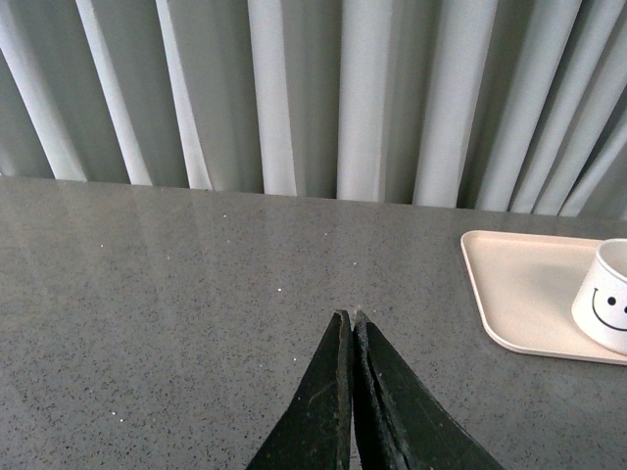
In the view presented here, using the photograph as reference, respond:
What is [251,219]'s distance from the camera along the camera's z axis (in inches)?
24.46

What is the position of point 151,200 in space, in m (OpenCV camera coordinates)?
(-0.283, -0.071, 0.682)

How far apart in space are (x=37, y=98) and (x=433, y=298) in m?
0.695

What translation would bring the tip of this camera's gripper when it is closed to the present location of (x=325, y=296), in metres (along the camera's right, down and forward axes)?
(0.006, 0.044, 0.363)

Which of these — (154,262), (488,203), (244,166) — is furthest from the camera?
(244,166)

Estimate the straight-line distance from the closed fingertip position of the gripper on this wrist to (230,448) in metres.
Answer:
0.260

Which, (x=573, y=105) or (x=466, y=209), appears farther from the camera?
(x=466, y=209)

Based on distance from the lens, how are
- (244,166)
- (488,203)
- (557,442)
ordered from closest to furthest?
1. (557,442)
2. (488,203)
3. (244,166)

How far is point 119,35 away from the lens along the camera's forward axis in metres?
0.565

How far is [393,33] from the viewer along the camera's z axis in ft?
1.686

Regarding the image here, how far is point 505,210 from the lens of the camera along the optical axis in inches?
25.70

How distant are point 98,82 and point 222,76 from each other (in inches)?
8.59

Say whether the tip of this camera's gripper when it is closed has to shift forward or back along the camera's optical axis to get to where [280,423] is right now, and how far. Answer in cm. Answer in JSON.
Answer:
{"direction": "back", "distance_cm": 3.9}

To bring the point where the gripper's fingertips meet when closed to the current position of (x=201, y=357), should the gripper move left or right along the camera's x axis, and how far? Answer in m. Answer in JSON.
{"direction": "left", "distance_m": 0.119}

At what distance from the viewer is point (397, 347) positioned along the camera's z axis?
0.396 metres

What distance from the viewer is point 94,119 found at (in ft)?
2.255

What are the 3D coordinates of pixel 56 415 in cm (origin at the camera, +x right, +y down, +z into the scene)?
(-21.9, 14.9, 33.0)

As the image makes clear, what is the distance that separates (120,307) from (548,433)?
17.39 inches

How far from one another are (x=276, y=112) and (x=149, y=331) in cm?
36.3

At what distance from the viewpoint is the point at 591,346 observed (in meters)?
0.398

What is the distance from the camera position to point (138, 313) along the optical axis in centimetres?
43.7

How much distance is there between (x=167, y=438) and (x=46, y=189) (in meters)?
0.610

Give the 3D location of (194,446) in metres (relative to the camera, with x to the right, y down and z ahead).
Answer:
(-0.094, 0.163, 0.308)

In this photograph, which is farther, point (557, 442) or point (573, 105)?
point (573, 105)

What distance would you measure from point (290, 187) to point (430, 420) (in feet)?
2.061

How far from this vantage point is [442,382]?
1.186 feet

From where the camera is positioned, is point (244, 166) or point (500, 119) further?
point (244, 166)
